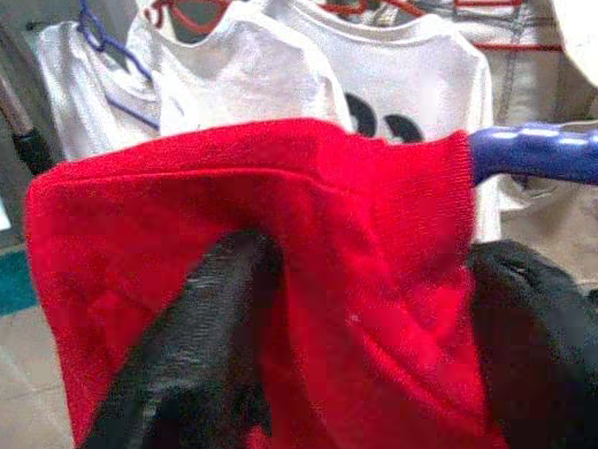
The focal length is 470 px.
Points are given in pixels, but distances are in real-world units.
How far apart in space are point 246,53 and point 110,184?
0.348 metres

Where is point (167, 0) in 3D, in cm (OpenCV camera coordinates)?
(-12.9, -21.9, 46.5)

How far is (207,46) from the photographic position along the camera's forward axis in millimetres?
444

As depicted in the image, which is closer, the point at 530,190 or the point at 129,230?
the point at 129,230

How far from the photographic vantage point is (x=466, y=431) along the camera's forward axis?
83 millimetres

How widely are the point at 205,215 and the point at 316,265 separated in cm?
2.9

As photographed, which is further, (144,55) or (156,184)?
(144,55)

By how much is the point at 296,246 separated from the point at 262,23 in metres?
0.348

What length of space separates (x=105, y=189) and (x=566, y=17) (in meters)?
0.504

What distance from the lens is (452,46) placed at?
41.8cm

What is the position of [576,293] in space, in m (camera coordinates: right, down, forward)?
(0.044, 0.011, 0.071)

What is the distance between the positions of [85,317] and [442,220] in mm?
94

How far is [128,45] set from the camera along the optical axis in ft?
1.636

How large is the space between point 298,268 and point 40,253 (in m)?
0.070

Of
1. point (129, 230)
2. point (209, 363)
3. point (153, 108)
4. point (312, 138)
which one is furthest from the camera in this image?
point (153, 108)

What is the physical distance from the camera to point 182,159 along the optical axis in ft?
0.321

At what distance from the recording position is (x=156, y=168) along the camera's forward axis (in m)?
0.100

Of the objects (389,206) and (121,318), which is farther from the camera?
(121,318)

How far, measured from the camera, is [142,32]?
49.2 centimetres

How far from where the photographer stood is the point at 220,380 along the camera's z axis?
0.205 feet

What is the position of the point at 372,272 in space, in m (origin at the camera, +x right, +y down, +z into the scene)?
(0.013, 0.008, 0.079)

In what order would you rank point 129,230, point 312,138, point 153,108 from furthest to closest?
point 153,108, point 129,230, point 312,138

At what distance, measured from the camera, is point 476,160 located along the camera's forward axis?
75 millimetres
